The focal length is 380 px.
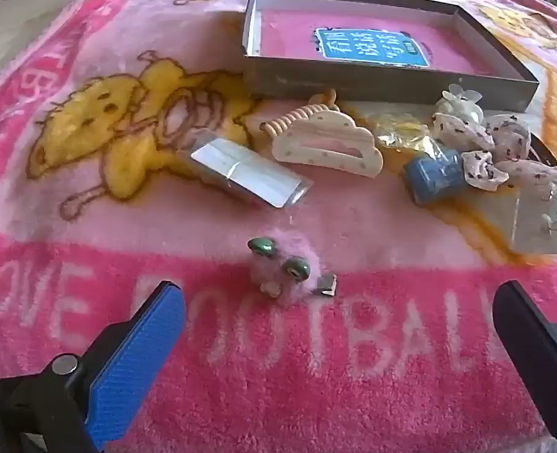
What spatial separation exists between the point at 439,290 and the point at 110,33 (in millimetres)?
453

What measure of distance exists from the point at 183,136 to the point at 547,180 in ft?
0.923

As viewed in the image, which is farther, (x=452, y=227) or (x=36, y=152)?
(x=36, y=152)

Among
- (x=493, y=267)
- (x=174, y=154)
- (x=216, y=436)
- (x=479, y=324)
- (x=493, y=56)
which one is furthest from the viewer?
(x=493, y=56)

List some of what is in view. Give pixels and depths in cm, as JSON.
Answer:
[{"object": "silver packet", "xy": [246, 176], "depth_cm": 24.0}, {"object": "blue roll", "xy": [433, 176], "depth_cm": 24.0}, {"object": "pink blanket", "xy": [338, 369], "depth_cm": 19.3}, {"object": "shallow grey box", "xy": [387, 86], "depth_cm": 30.5}, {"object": "earring card", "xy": [540, 222], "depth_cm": 22.4}, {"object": "pink fuzzy frog clip", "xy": [286, 271], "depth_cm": 19.4}]

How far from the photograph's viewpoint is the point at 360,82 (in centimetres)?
30.1

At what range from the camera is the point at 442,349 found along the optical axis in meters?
0.196

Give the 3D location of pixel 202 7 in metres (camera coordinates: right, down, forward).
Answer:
(-0.114, -0.293, 0.446)

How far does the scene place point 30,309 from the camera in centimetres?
20.1

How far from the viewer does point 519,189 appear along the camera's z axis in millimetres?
241

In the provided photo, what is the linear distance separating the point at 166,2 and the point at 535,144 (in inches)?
19.81

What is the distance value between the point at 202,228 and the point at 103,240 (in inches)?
2.67

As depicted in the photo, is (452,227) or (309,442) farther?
(452,227)

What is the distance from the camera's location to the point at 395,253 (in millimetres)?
229

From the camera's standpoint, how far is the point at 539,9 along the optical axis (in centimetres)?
57.6

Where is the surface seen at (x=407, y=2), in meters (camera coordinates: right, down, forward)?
(0.173, -0.312, 0.437)

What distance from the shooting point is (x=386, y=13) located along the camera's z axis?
1.466 feet

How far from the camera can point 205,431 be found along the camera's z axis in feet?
0.591
